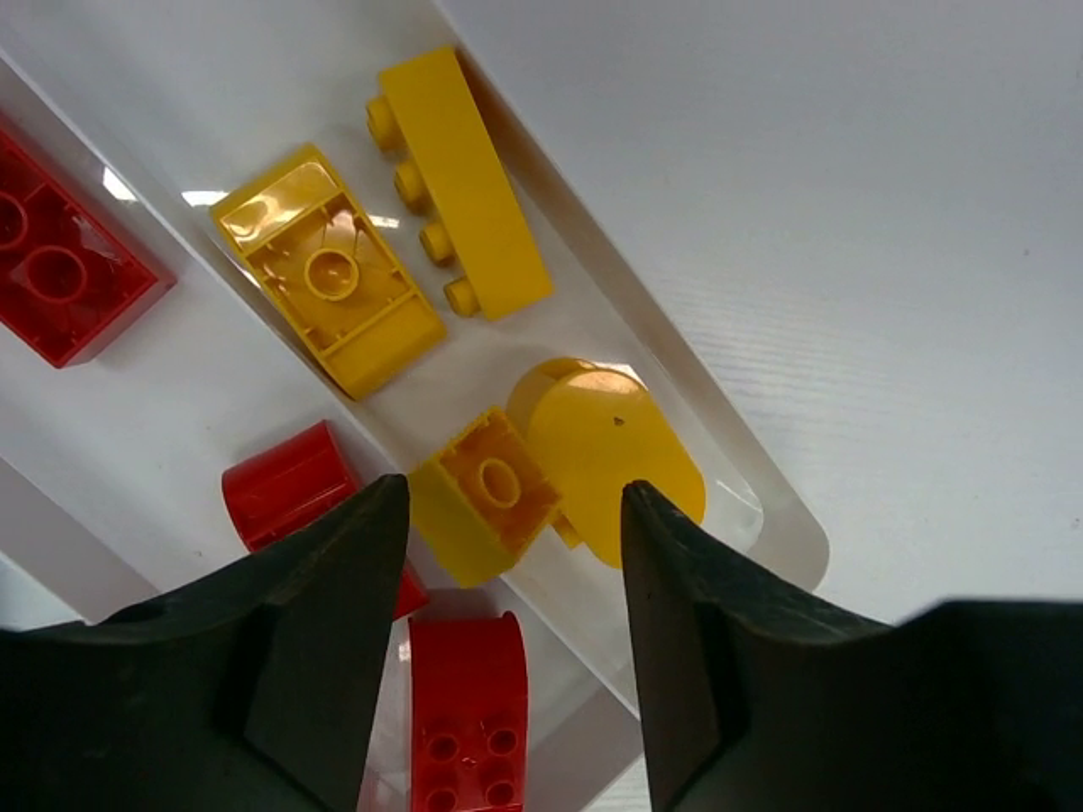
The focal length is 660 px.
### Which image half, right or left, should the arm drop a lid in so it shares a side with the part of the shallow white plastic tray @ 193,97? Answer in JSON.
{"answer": "left"}

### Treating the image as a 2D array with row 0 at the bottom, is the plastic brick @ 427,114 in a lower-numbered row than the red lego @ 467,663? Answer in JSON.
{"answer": "no"}

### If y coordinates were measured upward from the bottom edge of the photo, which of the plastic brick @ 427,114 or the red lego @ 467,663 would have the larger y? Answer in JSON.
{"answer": "the plastic brick"}

